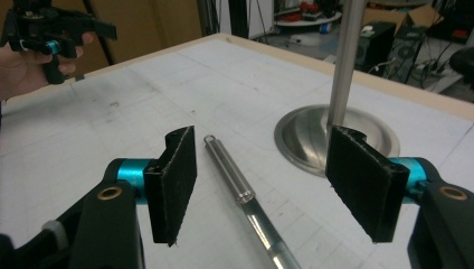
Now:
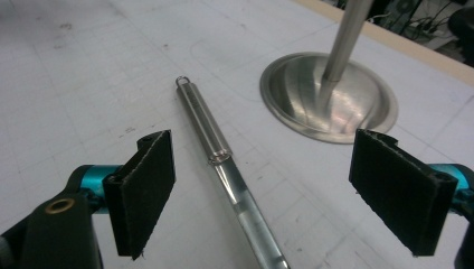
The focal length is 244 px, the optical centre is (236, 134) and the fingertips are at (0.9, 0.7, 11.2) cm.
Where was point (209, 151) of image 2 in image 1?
[236, 194]
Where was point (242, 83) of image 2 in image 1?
[259, 136]
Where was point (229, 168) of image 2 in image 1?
[254, 206]
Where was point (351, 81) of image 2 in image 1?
[354, 125]
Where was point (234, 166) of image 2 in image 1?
[258, 205]
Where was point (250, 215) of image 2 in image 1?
[275, 244]
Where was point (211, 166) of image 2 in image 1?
[238, 206]
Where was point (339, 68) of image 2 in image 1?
[340, 114]
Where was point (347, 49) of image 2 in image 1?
[343, 96]
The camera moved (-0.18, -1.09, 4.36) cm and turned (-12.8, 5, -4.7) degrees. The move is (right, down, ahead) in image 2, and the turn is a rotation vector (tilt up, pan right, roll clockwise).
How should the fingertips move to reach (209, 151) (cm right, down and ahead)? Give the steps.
In image 1: (236, 194)
Lens distortion: small
Corrected for the turn = (236, 194) rotated by (12.8, -5, 4.7) degrees = (212, 137)
Shift in y = 137 − 151 = -14 px
Pixels from centre = 137 − 134 = 3 px
Depth = (focal length × move down − pixels from centre × move ahead) / shift = (244 × (-1.09) − 3 × 4.36) / (-14) = (-265.96 − 13.08) / (-14) = -279.04 / (-14) = 19.9 cm
Right of the camera = (x − centre x) × depth / focal length = (209 − 236) × 19.9 / 244 = -2.2 cm
Down from the camera = (y − centre y) × depth / focal length = (151 − 134) × 19.9 / 244 = 1.4 cm
From the fingertips = (right, down, depth) − fingertips = (-2.2, 1.4, 19.9) − (0.9, 0.7, 11.2) = (-3.1, 0.7, 8.7) cm
Between the fingers? no
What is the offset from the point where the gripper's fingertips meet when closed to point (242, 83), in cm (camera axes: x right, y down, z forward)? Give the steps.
In image 1: (259, 136)
Lens distortion: small
Corrected for the turn = (259, 136) rotated by (12.8, -5, 4.7) degrees = (240, 82)
Shift in x = 240 − 242 = -2 px, too small to triangulate
Depth by eye ≈ 27.5 cm
Right of the camera = (x − centre x) × depth / focal length = (242 − 236) × 27.5 / 244 = 0.7 cm
Down from the camera = (y − centre y) × depth / focal length = (83 − 134) × 27.5 / 244 = -5.7 cm
From the fingertips = (right, down, depth) − fingertips = (0.7, -5.7, 27.5) − (0.9, 0.7, 11.2) = (-0.2, -6.4, 16.3) cm
Between the fingers? no
